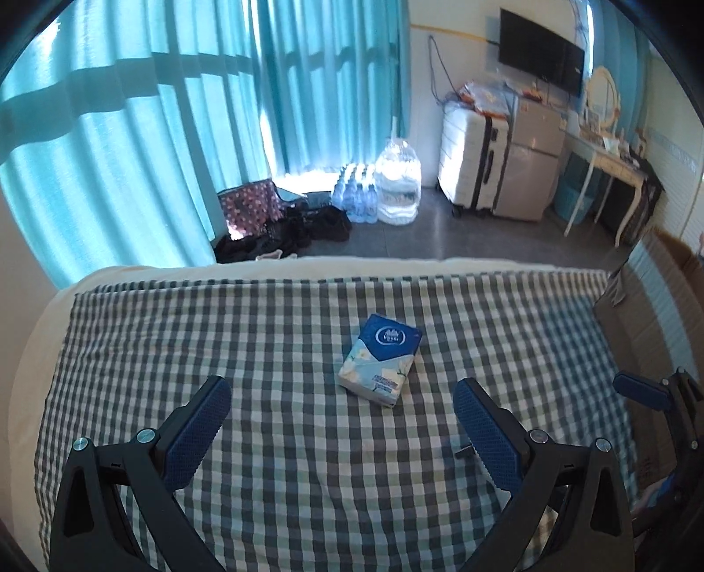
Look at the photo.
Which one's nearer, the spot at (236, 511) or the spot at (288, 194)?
the spot at (236, 511)
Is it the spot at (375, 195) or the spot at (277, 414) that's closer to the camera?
the spot at (277, 414)
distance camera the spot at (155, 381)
0.221 m
